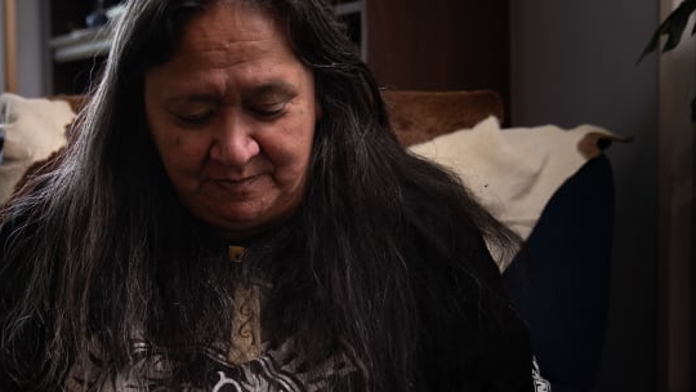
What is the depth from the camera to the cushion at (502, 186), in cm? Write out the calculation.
Opposite edges: (412, 146), (527, 239)
Physical size parallel to the image plane ≈ 21.7 cm
Size in pixels = √((527 − 412)² + (239 − 146)²) = 148 px
Focal length ≈ 1050 px
Depth = focal length × physical size / size in pixels = 1050 × 21.7 / 148 = 154.0 cm
